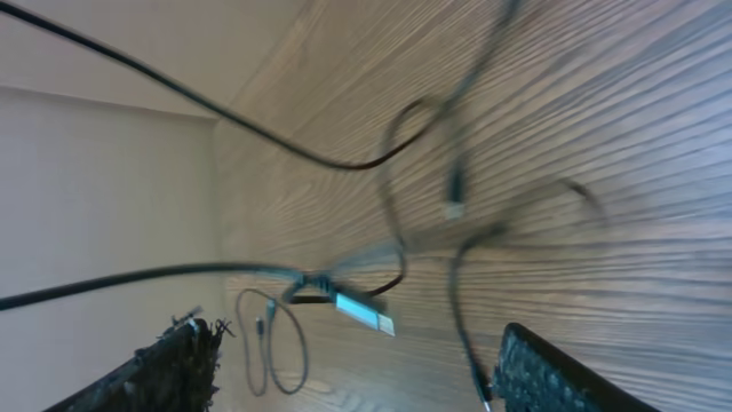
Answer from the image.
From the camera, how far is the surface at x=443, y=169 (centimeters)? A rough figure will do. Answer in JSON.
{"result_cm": 34}
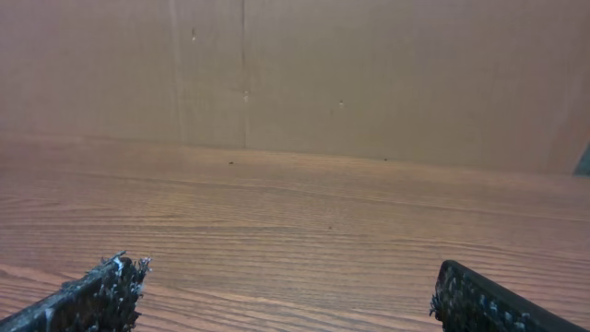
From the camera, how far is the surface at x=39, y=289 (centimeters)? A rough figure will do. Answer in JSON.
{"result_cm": 31}
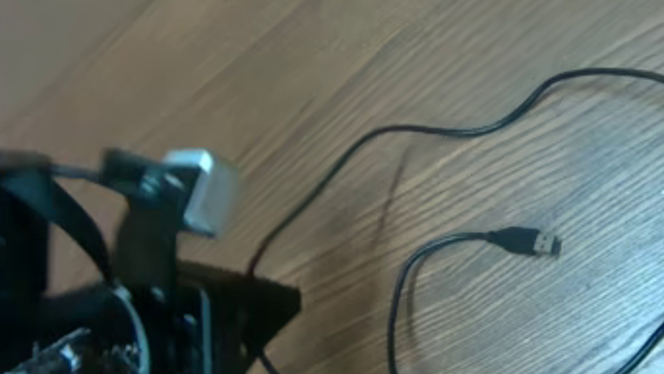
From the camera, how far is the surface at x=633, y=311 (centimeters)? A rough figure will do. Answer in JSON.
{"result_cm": 35}
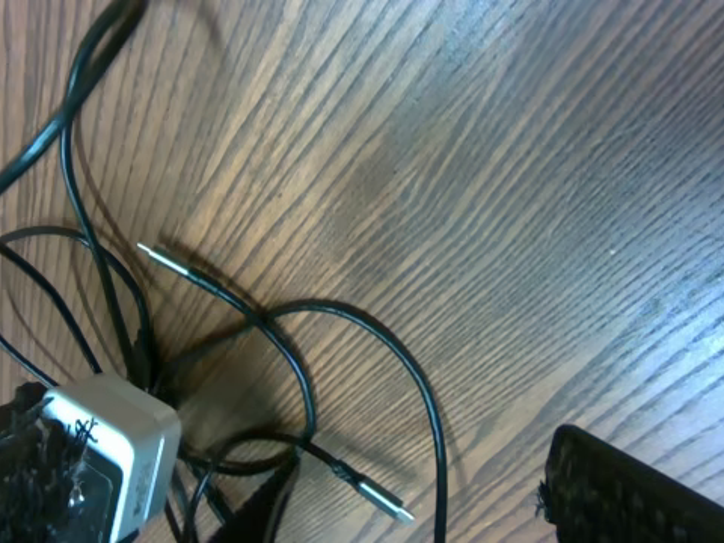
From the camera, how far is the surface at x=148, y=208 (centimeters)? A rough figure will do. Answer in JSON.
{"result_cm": 23}
